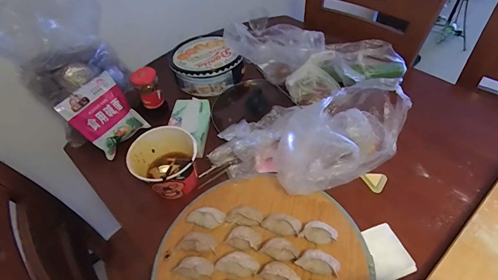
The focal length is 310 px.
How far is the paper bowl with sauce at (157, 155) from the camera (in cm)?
69.2
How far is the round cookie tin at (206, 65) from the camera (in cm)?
93.8
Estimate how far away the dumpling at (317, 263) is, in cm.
55.4
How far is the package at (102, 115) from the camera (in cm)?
77.7
